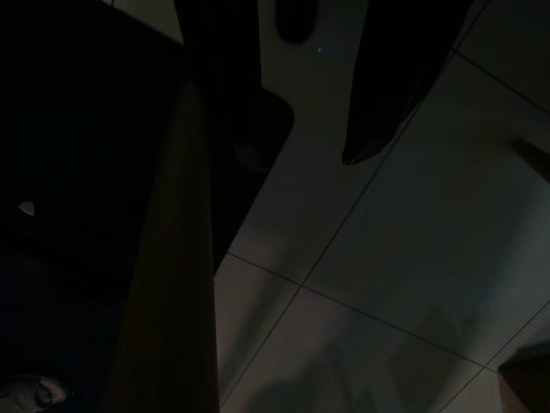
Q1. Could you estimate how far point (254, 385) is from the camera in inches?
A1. About 36.4 in

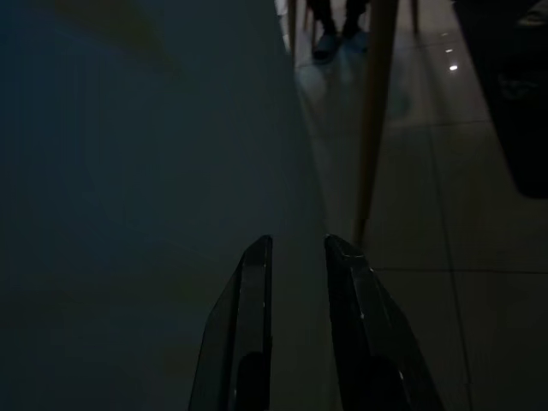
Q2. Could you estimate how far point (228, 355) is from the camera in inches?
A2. About 2.7 in

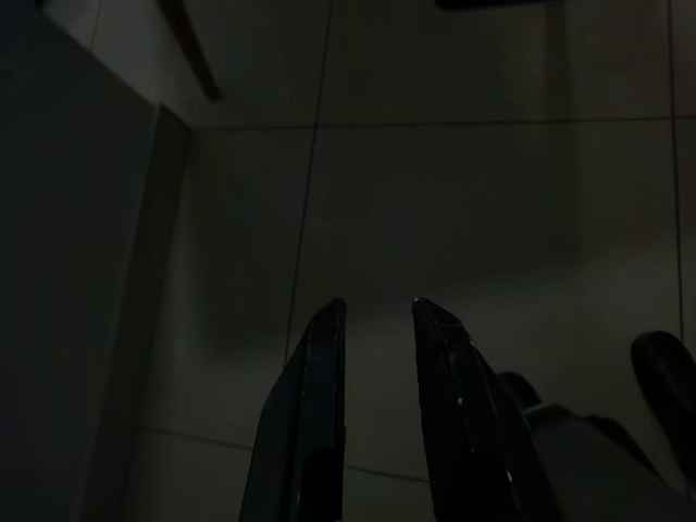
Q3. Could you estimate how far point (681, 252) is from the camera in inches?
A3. About 25.2 in

